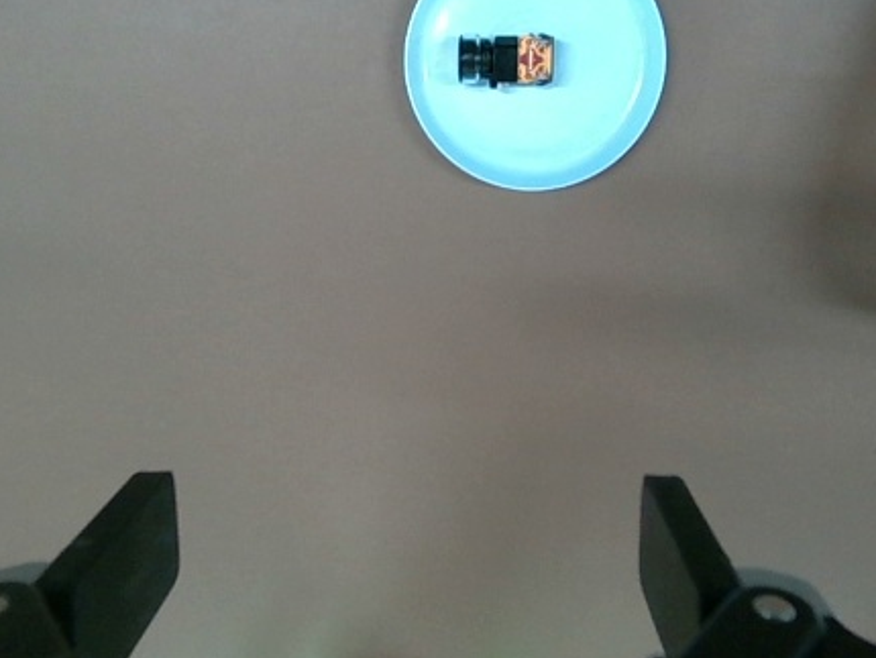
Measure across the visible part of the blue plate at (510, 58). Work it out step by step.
Actual size ~ 18.6 cm
Endpoints: (406, 58), (667, 58)
Apparent size = 667 - 406 = 261 px
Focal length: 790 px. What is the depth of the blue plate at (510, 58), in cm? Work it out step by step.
Distance = focal length * actual size / apparent size = 790 * 18.6 / 261 = 56.3 cm
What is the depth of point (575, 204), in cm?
59.9
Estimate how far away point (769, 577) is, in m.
0.652
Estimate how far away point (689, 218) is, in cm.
59.8
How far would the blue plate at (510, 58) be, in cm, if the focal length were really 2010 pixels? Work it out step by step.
Distance = focal length * actual size / apparent size = 2010 * 18.6 / 261 = 143.2 cm
